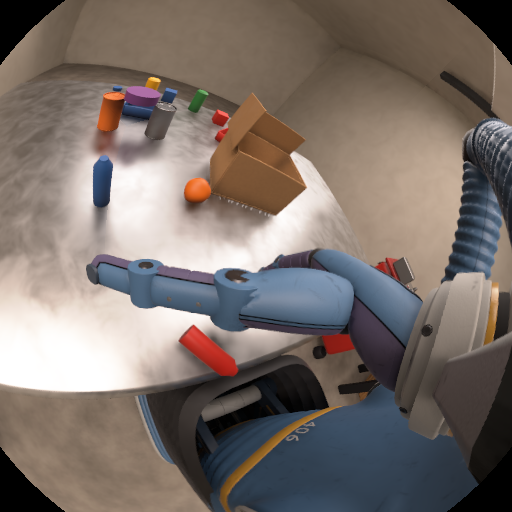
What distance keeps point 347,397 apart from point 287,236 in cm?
192.4

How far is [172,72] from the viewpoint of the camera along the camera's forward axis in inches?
107.09

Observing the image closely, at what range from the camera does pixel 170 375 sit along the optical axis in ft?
0.650

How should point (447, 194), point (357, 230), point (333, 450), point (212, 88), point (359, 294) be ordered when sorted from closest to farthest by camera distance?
point (359, 294) → point (333, 450) → point (447, 194) → point (357, 230) → point (212, 88)

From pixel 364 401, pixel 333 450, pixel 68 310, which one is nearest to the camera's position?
pixel 333 450

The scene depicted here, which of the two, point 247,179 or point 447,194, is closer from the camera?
point 247,179

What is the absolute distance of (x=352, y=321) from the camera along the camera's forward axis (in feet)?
0.229

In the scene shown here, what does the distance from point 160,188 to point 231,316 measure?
1.163ft

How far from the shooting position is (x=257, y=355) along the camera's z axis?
0.288m

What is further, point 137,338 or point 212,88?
point 212,88

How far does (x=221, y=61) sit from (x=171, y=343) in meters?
5.435

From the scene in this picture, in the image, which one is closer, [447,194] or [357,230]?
[447,194]

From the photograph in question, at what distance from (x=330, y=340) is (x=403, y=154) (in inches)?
121.28

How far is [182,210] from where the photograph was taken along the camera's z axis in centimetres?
34.2

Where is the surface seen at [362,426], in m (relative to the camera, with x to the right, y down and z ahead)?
(0.134, 0.215, 0.147)

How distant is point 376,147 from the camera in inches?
100.52

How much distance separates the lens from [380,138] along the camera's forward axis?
2.464 metres

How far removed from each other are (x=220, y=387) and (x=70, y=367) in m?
0.212

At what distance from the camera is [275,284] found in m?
0.074

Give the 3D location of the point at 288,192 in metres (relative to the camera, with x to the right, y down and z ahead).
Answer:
(0.080, -0.156, 0.450)

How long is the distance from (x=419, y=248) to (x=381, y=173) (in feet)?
4.527

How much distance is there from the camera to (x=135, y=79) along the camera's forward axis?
2.027m

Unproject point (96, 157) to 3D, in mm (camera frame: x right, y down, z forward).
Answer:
(-329, -203, 262)
